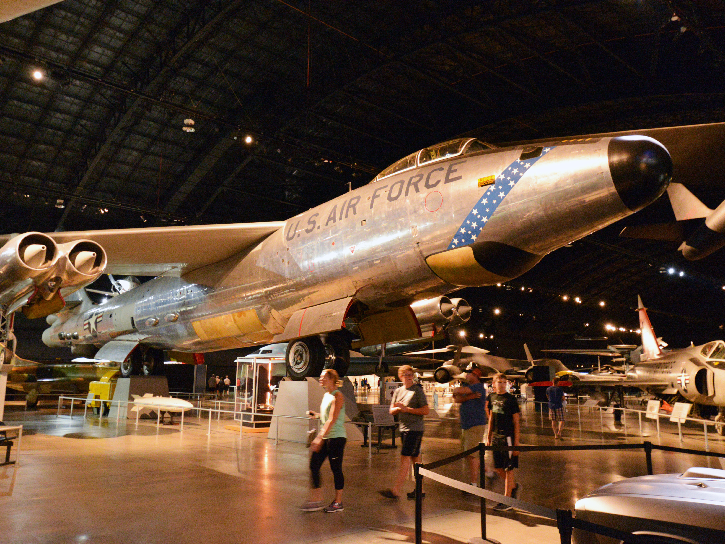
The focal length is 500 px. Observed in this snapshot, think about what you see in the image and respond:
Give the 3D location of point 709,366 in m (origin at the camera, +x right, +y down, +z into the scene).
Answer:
(11.04, 3.01, 16.18)

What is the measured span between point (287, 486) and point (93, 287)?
30.0 metres

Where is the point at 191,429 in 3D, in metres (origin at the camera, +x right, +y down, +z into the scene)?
(-4.61, 4.26, 13.41)

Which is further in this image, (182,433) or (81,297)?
(81,297)

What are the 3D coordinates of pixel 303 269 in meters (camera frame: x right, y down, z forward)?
(-0.95, -0.04, 8.06)

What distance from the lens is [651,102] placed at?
21.3 m

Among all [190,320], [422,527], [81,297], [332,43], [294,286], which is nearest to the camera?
[422,527]

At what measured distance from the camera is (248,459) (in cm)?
858

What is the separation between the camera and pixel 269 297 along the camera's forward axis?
8793 millimetres

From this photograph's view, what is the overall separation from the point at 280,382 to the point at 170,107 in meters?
12.7

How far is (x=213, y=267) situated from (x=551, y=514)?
8.51 meters

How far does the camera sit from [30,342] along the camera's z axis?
31.2m

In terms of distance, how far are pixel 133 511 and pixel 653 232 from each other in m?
8.23

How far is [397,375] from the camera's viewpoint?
23.7 m

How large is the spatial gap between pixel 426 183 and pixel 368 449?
6.12 metres

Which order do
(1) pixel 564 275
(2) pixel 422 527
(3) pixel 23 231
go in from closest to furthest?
(2) pixel 422 527 < (3) pixel 23 231 < (1) pixel 564 275

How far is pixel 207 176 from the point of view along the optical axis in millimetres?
26382

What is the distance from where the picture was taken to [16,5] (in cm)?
273

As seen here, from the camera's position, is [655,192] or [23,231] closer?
[655,192]

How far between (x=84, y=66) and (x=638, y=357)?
86.4 ft

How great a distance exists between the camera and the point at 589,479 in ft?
25.5

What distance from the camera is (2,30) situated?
55.8 ft
